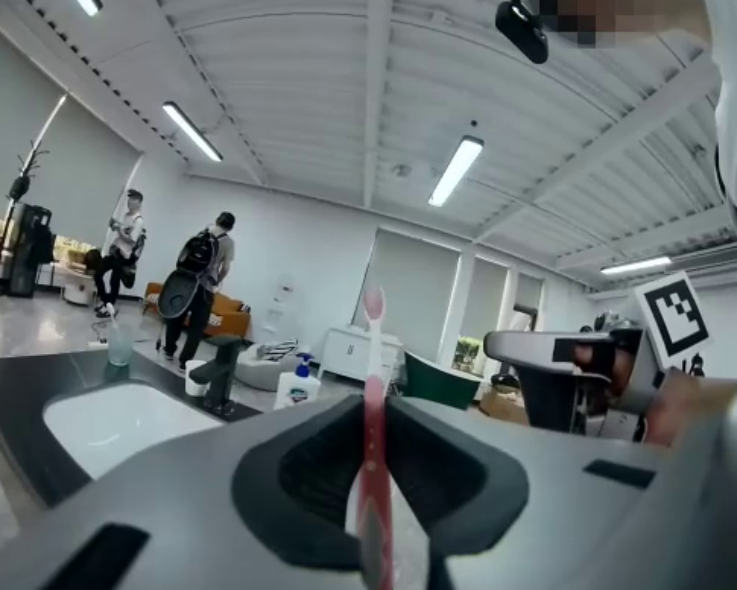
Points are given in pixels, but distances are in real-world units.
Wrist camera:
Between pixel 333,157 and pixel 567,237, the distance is 3.57 meters.
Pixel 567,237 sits 2.71 meters from the camera.
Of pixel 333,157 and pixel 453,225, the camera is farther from pixel 453,225.
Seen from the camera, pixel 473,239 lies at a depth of 3.51 meters.
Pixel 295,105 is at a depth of 1.88 meters.
